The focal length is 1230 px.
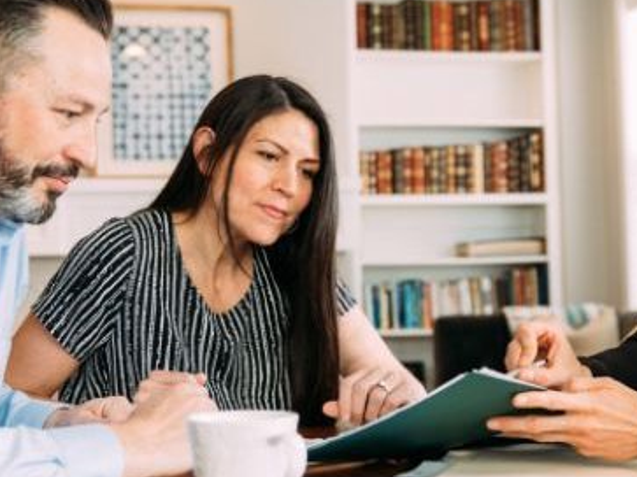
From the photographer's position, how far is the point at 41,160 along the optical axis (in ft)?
4.61

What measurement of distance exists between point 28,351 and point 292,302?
446 millimetres

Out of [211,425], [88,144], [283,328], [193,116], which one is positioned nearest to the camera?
[211,425]

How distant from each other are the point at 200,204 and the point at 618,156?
395 centimetres

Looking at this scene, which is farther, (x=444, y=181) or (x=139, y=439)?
(x=444, y=181)

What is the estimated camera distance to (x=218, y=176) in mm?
2148

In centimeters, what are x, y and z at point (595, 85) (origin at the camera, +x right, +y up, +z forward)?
(134, 74, 592)

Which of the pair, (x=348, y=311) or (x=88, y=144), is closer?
(x=88, y=144)

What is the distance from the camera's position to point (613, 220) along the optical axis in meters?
5.89

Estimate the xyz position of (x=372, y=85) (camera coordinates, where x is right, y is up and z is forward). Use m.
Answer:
(0.26, 0.73, 5.82)

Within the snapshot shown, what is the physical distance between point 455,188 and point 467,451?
436 cm

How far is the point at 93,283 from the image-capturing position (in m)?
1.97

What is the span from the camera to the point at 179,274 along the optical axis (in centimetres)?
203

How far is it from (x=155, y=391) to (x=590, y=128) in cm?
481

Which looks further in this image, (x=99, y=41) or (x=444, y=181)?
(x=444, y=181)

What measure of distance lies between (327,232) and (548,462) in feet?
3.06

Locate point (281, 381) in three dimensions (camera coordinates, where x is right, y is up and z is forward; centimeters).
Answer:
(-6, -24, 203)

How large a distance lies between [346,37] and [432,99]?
0.63 meters

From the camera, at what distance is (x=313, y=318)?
6.79ft

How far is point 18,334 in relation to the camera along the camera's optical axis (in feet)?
6.57

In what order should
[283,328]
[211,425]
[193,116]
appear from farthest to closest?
[193,116], [283,328], [211,425]

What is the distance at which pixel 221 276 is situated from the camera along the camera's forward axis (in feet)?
6.91

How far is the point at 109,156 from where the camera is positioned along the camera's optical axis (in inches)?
211
